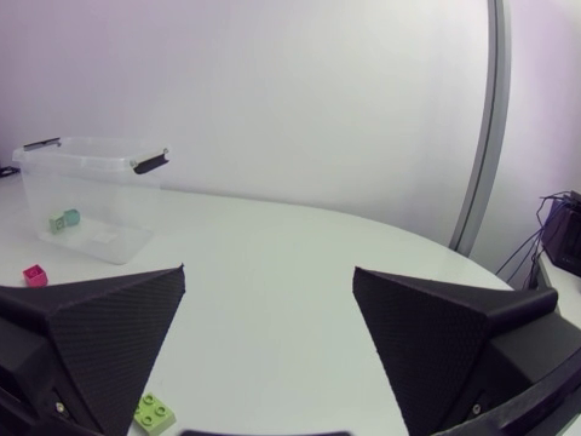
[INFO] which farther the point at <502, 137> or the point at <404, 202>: The point at <404, 202>.
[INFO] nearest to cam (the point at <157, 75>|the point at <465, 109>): The point at <157, 75>.
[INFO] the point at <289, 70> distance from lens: 26.4 inches.
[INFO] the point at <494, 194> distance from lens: 33.5 inches.
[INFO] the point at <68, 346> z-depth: 1.5 inches.
